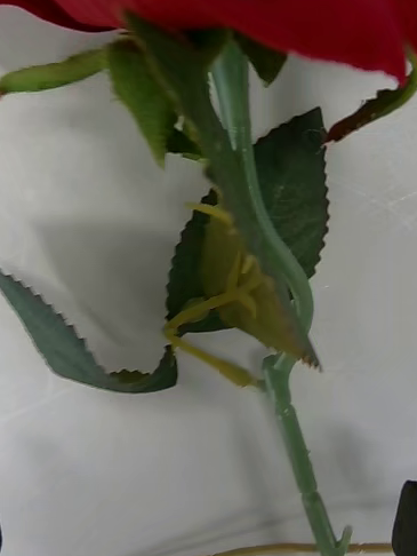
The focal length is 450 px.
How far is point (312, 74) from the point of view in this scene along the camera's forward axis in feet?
0.324

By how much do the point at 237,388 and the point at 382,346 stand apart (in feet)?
0.142

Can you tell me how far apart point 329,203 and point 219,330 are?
4.2cm

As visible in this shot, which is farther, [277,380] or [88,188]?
[277,380]

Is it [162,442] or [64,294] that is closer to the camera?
[64,294]

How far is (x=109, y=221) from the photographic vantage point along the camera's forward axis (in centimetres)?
11.2

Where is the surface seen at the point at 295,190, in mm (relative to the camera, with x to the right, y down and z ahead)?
(20, -21, 106)

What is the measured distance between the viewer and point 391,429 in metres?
0.140

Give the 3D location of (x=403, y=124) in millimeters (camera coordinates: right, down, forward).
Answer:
(45, -36, 103)

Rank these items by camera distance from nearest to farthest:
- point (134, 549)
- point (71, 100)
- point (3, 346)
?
point (71, 100) < point (3, 346) < point (134, 549)

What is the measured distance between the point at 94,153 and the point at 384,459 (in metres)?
0.128

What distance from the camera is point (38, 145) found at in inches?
4.11

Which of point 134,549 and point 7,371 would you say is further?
point 134,549

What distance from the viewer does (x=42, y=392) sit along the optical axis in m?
0.134

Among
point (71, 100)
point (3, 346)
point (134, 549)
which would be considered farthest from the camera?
point (134, 549)

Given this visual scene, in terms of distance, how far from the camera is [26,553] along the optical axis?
16.3 centimetres

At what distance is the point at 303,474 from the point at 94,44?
0.138 metres

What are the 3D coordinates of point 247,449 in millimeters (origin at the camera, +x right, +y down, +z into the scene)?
(12, 54, 143)

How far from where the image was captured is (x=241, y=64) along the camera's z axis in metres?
0.092

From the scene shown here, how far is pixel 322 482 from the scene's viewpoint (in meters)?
0.149

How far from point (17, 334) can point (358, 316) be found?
0.312 ft

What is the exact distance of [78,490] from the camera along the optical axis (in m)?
0.150

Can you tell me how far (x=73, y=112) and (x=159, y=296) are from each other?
50mm
